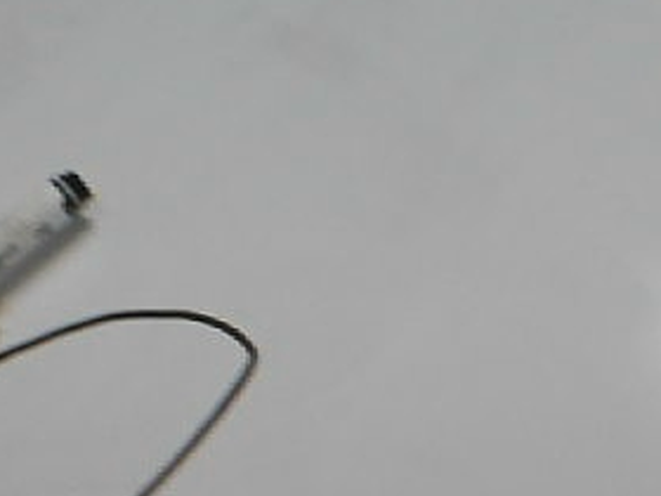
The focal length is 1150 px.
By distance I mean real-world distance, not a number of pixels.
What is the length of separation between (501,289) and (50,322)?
0.157 metres

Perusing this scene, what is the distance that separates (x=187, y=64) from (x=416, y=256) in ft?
0.444

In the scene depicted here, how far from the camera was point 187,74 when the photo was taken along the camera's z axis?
44.7 cm

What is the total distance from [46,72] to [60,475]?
18.3 centimetres

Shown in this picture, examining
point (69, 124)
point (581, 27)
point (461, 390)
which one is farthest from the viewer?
point (69, 124)

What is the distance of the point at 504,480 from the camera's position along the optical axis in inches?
12.70

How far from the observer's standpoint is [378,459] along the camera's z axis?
0.336 m

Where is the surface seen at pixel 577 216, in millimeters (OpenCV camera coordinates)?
(76, -10, 364)

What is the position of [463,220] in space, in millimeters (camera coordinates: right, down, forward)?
(43, -9, 374)

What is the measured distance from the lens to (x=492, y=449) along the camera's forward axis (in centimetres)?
32.8

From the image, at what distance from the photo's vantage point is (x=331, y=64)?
0.428m

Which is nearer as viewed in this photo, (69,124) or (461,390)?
(461,390)

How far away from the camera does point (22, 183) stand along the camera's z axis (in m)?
0.441

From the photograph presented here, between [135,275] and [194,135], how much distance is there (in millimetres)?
61

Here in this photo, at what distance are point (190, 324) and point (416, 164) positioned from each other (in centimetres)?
9.3

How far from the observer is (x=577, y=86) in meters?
0.392

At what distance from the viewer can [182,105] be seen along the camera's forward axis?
439mm

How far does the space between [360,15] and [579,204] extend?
0.122m

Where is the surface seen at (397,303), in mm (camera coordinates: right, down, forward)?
(21, 17, 364)

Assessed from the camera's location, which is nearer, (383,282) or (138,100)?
(383,282)

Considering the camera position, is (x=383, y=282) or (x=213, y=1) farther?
(x=213, y=1)

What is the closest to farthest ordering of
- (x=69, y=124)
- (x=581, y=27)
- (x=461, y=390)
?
(x=461, y=390) < (x=581, y=27) < (x=69, y=124)

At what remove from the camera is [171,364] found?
0.374m
